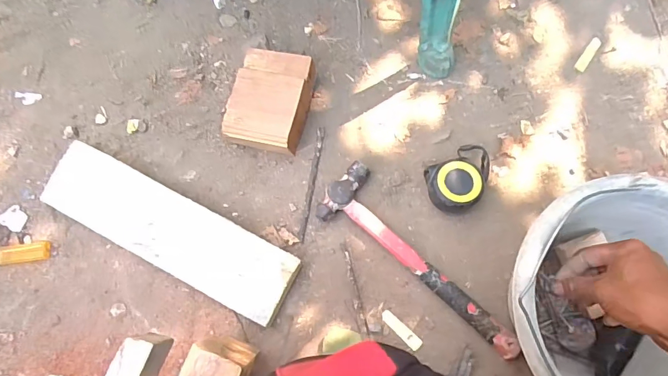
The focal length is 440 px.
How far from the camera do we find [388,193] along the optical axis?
60.7 centimetres

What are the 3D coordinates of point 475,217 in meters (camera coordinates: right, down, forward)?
(0.196, 0.040, 0.606)

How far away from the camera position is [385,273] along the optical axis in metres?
0.585

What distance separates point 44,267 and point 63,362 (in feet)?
0.418

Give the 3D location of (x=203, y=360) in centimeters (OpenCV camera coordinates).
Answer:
(-12.5, 16.5, 41.8)

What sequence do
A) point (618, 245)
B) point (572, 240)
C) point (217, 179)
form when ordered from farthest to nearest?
point (217, 179), point (572, 240), point (618, 245)

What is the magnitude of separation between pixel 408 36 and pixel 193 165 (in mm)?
372

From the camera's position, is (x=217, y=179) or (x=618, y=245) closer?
(x=618, y=245)

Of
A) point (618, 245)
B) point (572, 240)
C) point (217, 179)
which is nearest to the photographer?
point (618, 245)

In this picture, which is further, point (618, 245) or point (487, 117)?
point (487, 117)

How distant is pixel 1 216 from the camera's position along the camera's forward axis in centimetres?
60.0

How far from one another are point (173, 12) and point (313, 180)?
34.7cm

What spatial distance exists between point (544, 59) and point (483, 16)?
112mm

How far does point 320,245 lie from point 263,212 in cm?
9.2

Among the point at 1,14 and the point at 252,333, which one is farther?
the point at 1,14

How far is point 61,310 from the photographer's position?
1.873ft

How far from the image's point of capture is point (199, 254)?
568mm

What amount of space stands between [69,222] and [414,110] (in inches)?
19.91

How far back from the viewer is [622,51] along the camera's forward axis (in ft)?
2.158

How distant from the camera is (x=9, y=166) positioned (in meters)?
0.613

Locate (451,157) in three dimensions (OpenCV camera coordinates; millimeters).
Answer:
(164, -43, 611)

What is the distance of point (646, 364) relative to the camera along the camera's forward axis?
0.508 m

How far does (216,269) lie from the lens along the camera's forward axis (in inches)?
22.18
